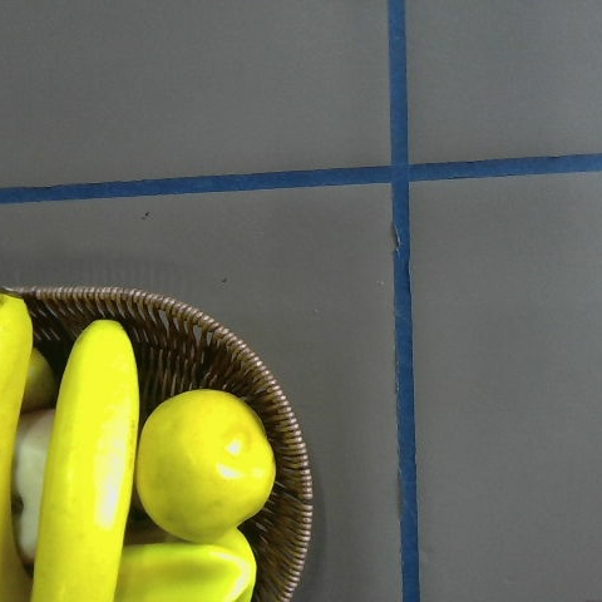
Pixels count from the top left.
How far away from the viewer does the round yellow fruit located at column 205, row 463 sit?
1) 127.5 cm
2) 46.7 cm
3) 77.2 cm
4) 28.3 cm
4
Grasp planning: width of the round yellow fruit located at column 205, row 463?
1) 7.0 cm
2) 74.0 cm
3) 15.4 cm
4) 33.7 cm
1
